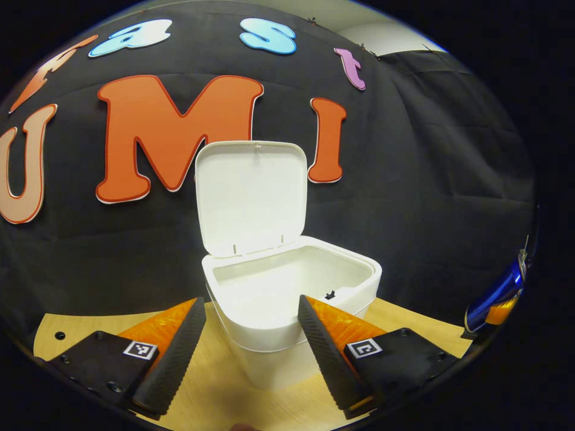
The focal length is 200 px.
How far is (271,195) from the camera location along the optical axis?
0.959 ft

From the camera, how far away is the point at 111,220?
25.1 cm

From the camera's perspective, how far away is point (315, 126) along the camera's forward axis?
473mm

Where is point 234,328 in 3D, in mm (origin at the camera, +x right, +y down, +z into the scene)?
(-42, 114, 137)

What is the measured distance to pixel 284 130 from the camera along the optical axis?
42.0 centimetres

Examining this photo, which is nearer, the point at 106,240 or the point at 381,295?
the point at 106,240

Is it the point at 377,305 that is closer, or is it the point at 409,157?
the point at 377,305

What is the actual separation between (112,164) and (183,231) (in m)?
0.218

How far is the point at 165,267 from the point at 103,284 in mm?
175

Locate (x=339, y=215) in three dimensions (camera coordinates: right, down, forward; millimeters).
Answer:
(169, 1, 608)

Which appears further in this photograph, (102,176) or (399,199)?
(399,199)

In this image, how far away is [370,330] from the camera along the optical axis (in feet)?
0.288

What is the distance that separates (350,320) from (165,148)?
388 mm

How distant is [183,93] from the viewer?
10.37 inches

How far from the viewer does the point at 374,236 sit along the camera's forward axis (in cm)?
64.7

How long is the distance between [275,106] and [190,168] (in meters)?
0.259

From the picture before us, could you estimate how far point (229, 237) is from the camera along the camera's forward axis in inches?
10.93
